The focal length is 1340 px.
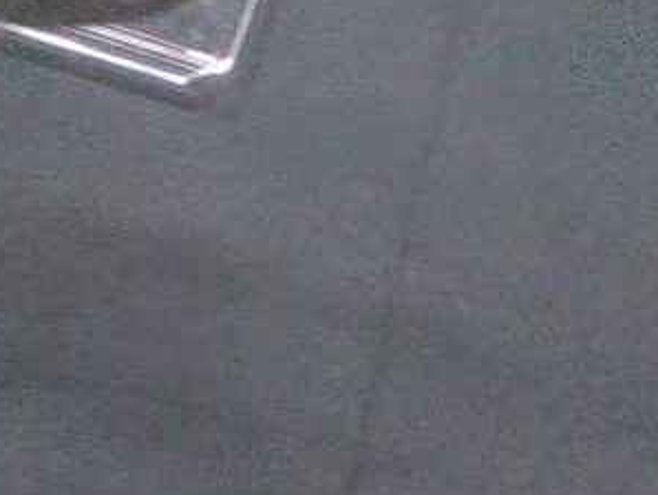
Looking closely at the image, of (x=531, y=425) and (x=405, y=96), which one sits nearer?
(x=531, y=425)

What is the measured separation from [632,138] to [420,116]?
0.214ft

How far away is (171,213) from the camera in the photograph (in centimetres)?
35.2

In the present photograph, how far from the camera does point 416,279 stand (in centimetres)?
35.7

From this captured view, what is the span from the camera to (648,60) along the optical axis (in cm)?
42.9

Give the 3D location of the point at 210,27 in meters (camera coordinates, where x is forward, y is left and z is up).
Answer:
(0.395, 0.034, 0.063)

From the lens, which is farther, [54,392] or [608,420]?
[608,420]

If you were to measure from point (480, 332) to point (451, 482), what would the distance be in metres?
0.046

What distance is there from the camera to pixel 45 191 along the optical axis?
1.139 ft

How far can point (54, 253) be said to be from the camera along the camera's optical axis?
33.7 cm

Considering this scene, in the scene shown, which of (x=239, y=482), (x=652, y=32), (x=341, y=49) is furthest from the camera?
(x=652, y=32)

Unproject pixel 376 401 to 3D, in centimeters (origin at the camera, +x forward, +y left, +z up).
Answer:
(33.2, -1.2, -3.8)

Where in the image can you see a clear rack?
(221, 47)

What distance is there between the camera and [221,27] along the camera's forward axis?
396 mm

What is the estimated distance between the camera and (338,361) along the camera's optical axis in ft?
1.103

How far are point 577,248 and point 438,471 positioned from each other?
0.086 m

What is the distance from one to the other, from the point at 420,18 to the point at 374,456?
0.505 ft

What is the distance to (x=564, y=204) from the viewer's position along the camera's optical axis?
15.16 inches
